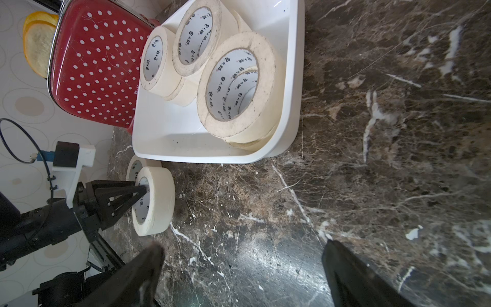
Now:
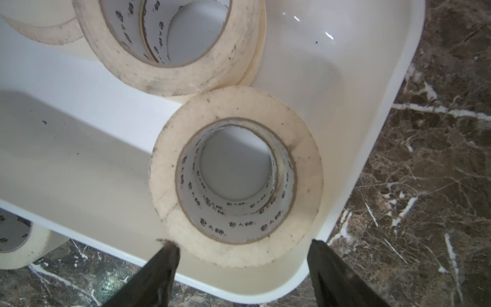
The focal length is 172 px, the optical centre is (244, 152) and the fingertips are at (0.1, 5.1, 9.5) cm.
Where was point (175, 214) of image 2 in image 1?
[208, 118]
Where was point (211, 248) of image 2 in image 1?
[225, 127]
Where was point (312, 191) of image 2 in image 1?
[267, 58]
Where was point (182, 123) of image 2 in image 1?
[205, 75]
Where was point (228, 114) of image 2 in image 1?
[219, 57]
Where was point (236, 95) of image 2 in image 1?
[221, 47]
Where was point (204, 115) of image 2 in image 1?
[211, 65]
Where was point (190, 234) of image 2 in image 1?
[215, 124]
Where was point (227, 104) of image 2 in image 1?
[218, 53]
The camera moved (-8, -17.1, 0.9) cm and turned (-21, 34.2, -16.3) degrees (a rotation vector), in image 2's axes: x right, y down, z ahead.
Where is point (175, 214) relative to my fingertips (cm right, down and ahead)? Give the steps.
In image 1: (208, 118)
Lens distortion: small
Corrected for the turn = (208, 118) rotated by (21, -34.2, 16.3) degrees = (74, -29)
Disparity in y = -29 - 214 = -243 px
Pixels from centre = -29 - 152 = -181 px
Depth = (focal length · move down - pixels from centre · move ahead) / disparity = (172 · (-17.1) - (-181) · 0.9) / (-243) = (-2941.2 - (-162.9)) / (-243) = -2778.3 / (-243) = 11.4 cm
Right of the camera ≈ -4.6 cm
Down from the camera ≈ 3.8 cm
Offset = (right, down, depth) - fingertips = (-4.6, 3.8, 11.4) - (0.1, 5.1, 9.5) = (-4.7, -1.3, 1.9) cm
Between the fingers? no
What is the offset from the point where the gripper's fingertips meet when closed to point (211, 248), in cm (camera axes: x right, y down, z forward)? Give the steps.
In image 1: (225, 127)
Lens distortion: small
Corrected for the turn = (225, 127) rotated by (21, -34.2, 16.3) degrees = (108, 7)
Disparity in y = 7 - 248 = -241 px
Pixels from centre = 7 - 152 = -145 px
Depth = (focal length · move down - pixels from centre · move ahead) / disparity = (172 · (-17.1) - (-145) · 0.9) / (-241) = (-2941.2 - (-130.5)) / (-241) = -2810.7 / (-241) = 11.7 cm
Right of the camera ≈ -2.3 cm
Down from the camera ≈ 6.1 cm
Offset = (right, down, depth) - fingertips = (-2.3, 6.1, 11.7) - (0.1, 5.1, 9.5) = (-2.4, 1.0, 2.2) cm
Between the fingers? no
